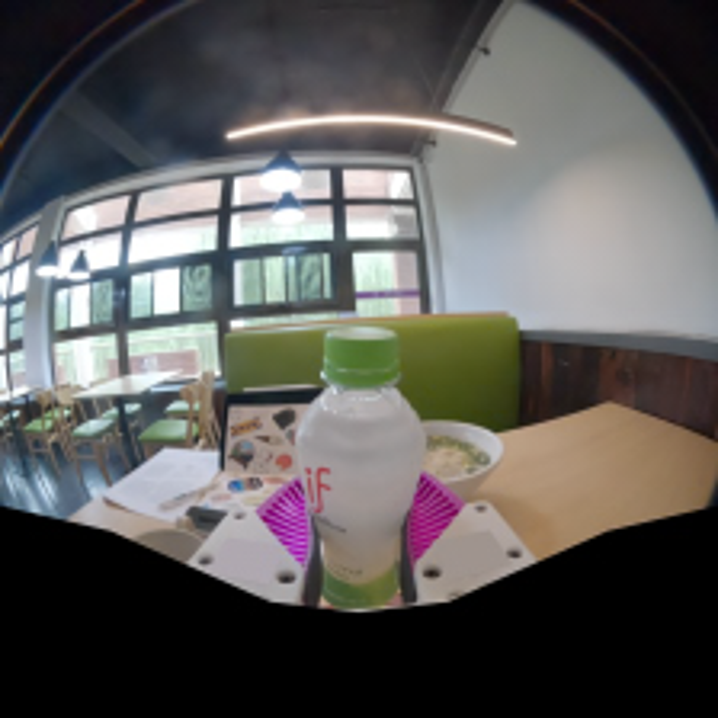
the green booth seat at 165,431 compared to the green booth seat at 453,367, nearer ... green booth seat at 453,367
